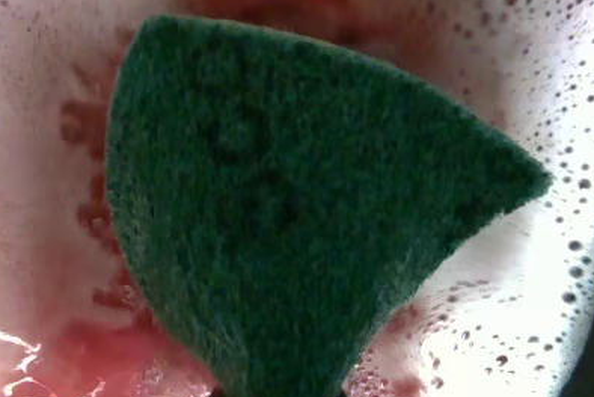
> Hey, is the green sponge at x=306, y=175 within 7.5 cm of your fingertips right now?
Yes.
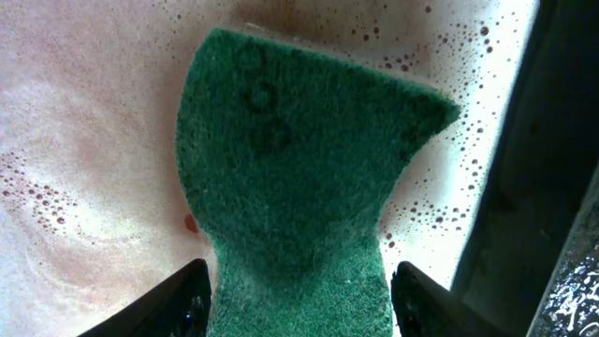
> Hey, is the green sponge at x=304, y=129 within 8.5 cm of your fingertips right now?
Yes.
